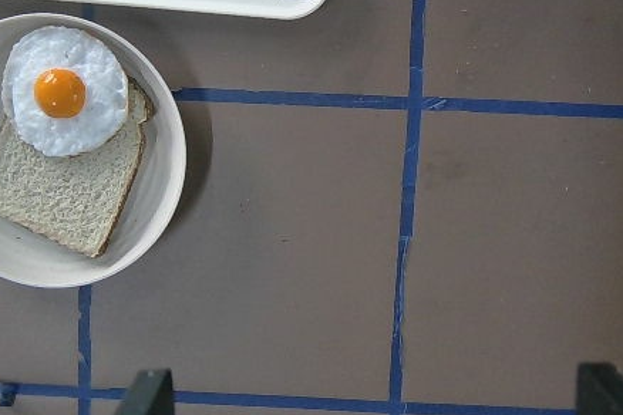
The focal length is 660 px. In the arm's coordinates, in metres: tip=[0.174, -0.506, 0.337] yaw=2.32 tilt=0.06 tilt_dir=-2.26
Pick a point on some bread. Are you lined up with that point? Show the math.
Bread: at (64, 198)
Spot straight below the gripper: (345, 200)
Gap right in the picture ≈ -0.206 m
Gap up in the picture ≈ 0.007 m
Picture right, in the arm's axes = (cos(yaw), sin(yaw)) = (cos(2.32), sin(2.32)) = (-0.681, 0.732)
Picture up, in the arm's axes = (-sin(yaw), cos(yaw)) = (-0.732, -0.681)
Move = gap right · picture right + gap up · picture up = -0.206 · (-0.681, 0.732) + 0.007 · (-0.732, -0.681) = (0.135, -0.156) m
Target = tip + move = (0.174, -0.506) + (0.135, -0.156) = (0.309, -0.662) m
Length of the move = √(0.135² + (-0.156)²) = 0.206 m
Lined up (within 0.02 m)? 0.206 ≥ 0.02, so no
